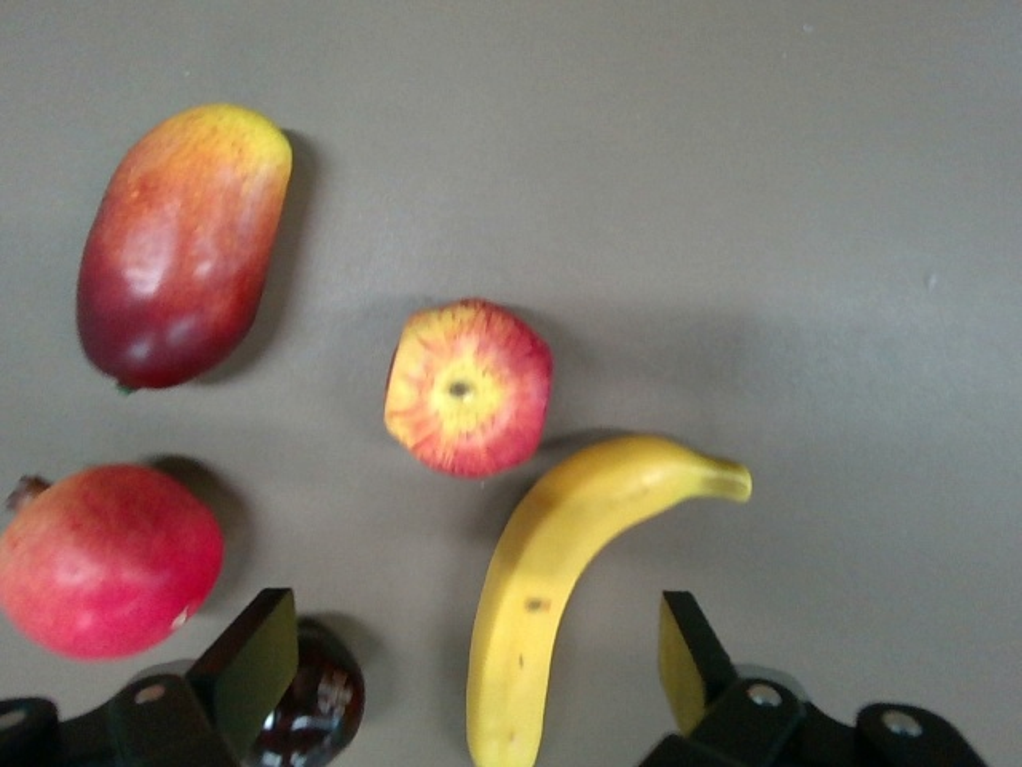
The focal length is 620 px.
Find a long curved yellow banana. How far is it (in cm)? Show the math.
Position in the image: (559, 585)
Endpoints: (466, 708), (679, 445)
Size in the image = √((679 − 466)² + (708 − 445)²) = 338 px
Real size ≈ 15.3 cm
Distance from the camera = focal length × real size ÷ size in the image = 620 × 15.3 ÷ 338 = 28.1 cm
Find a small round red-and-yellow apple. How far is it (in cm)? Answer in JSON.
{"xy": [468, 390], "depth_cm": 23.0}
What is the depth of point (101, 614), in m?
0.234
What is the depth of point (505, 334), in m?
0.230
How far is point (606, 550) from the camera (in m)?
0.303
